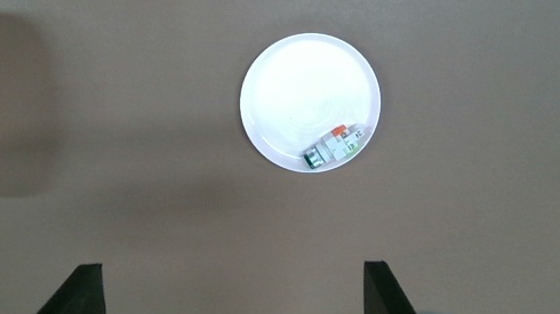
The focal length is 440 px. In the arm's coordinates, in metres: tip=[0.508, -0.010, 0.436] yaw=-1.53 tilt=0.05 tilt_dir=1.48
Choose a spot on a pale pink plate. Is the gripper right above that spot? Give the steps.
Pale pink plate: at (295, 91)
Spot straight below the gripper: (268, 119)
Offset right in the picture ≈ 0.038 m
Offset up in the picture ≈ 0.037 m
Picture right, in the arm's axes = (cos(yaw), sin(yaw)) = (cos(-1.53), sin(-1.53)) = (0.041, -0.999)
Picture up, in the arm's axes = (-sin(yaw), cos(yaw)) = (0.999, 0.041)
Move = offset right · picture right + offset up · picture up = 0.038 · (0.041, -0.999) + 0.037 · (0.999, 0.041) = (0.039, -0.036) m
Target = tip + move = (0.508, -0.010) + (0.039, -0.036) = (0.547, -0.046) m
Length of the move = √(0.039² + (-0.036)²) = 0.053 m
Lined up (within 0.02 m)? 0.053 ≥ 0.02, so no
